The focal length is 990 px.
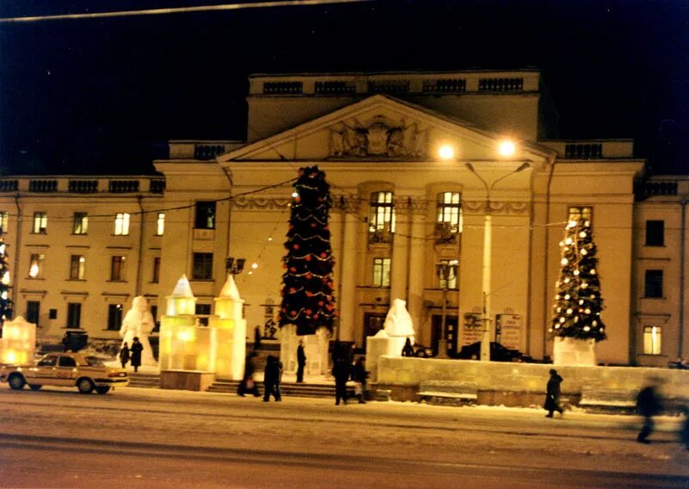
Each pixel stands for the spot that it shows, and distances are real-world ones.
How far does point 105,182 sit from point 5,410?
39.3 meters

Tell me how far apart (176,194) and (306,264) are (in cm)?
1984

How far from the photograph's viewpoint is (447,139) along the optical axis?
175 ft

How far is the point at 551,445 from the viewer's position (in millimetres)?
20781

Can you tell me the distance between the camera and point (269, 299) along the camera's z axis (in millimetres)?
55344

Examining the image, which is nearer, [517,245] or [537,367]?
[537,367]

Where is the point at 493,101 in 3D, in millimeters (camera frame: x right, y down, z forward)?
(8135, -7807, 54031)

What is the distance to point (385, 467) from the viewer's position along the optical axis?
641 inches

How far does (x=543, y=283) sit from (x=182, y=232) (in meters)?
21.0

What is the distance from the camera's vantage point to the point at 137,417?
76.0ft

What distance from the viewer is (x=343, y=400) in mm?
32562

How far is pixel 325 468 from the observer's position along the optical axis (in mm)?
15844

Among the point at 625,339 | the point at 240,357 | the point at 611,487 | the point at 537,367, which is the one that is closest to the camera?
the point at 611,487

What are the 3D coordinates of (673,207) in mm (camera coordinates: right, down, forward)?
(17322, -1925, 52188)

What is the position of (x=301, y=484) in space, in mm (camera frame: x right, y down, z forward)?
(-620, 3421, 14156)

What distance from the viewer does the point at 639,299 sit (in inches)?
2067

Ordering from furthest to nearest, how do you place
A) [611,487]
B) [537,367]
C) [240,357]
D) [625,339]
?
[625,339] → [240,357] → [537,367] → [611,487]

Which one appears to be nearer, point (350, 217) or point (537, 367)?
point (537, 367)

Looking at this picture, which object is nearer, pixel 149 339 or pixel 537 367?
pixel 537 367

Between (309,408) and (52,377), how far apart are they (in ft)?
30.5

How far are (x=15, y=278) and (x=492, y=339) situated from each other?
29818 mm

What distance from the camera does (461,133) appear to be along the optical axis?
5281 centimetres

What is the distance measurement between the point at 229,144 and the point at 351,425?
120 ft
